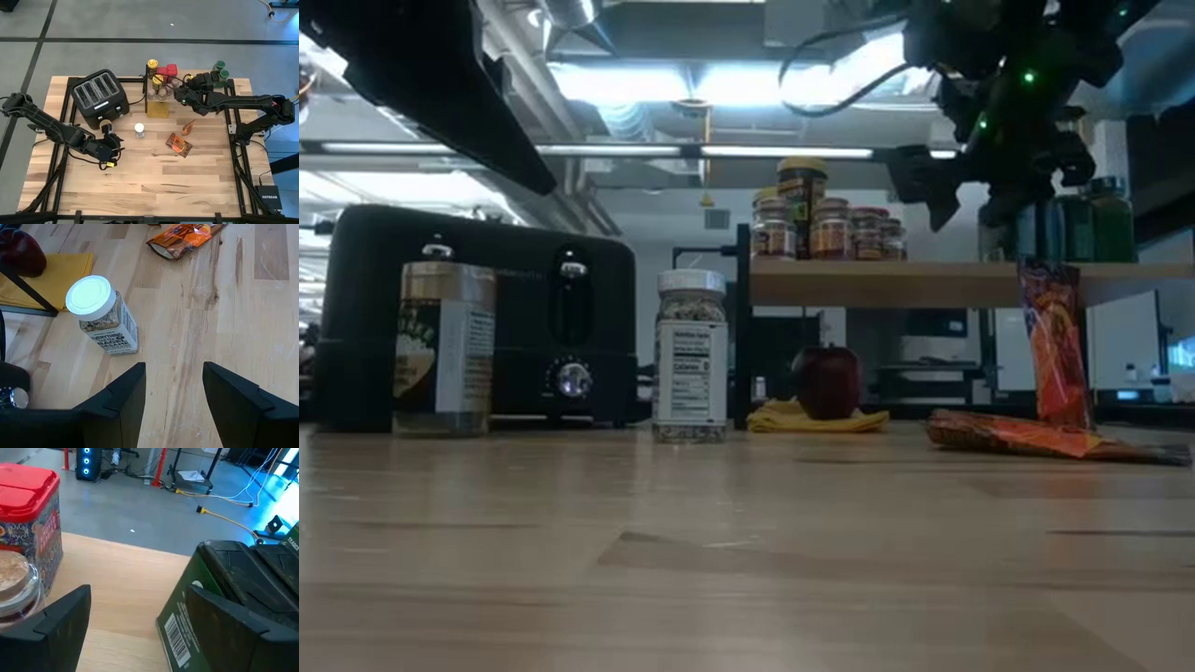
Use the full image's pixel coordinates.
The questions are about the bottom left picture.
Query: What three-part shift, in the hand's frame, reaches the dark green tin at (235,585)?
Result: Right: 4.0 cm; up: 1.4 cm; back: 1.7 cm
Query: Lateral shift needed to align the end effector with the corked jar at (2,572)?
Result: Left: 7.4 cm
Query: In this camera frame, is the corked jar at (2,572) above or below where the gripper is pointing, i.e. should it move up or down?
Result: Up
